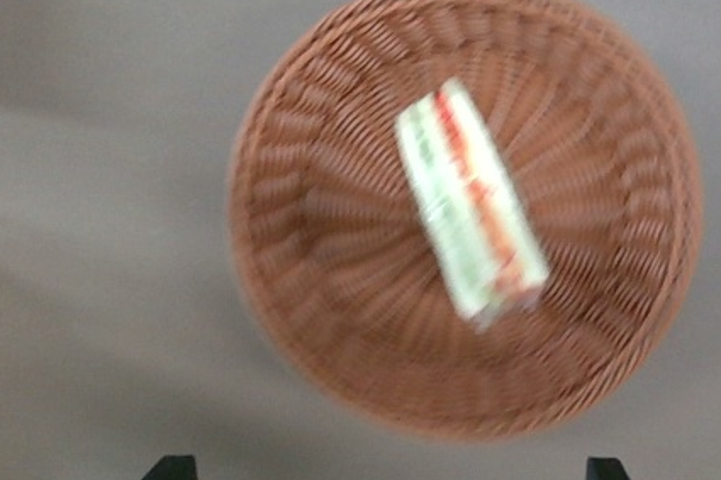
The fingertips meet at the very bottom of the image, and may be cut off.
Q1. Hey, is the sandwich located at (470, 199) within 0.15 m of your fingertips right now? Yes or no?
A1. no

